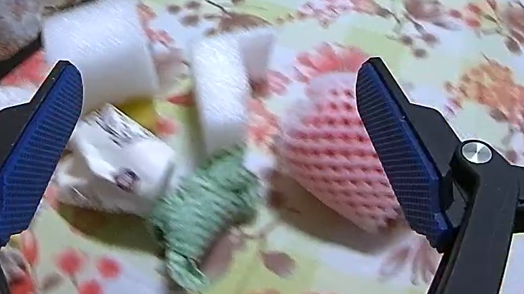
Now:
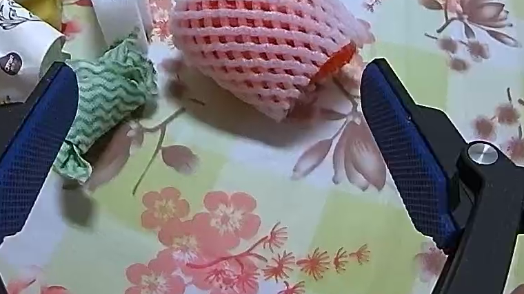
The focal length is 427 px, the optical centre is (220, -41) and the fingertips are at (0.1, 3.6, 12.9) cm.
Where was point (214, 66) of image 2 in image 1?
[309, 177]
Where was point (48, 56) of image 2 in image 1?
[165, 179]
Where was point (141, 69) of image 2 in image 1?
[247, 182]
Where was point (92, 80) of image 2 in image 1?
[203, 195]
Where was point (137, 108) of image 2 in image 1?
[241, 218]
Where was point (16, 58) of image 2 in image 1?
[132, 175]
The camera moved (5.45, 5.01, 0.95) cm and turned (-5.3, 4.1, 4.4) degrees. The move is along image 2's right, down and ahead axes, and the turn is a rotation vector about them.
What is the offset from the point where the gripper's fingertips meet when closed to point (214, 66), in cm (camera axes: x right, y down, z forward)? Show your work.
Match in image 1: (309, 177)
Lens distortion: too large to triangulate
Estimated depth ~ 22.1 cm
Right of the camera ~ -0.3 cm
Down from the camera ~ 5.7 cm
Offset = (right, down, depth) - fingertips = (-0.3, 5.7, 22.1) - (0.1, 3.6, 12.9) = (-0.4, 2.1, 9.2) cm
Between the fingers? no
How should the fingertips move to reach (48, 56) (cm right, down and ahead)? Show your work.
Match in image 1: (165, 179)
Lens distortion: too large to triangulate
Estimated depth ~ 21.1 cm
Right of the camera ~ -9.2 cm
Down from the camera ~ 5.2 cm
Offset = (right, down, depth) - fingertips = (-9.2, 5.2, 21.1) - (0.1, 3.6, 12.9) = (-9.3, 1.6, 8.2) cm
Between the fingers? no
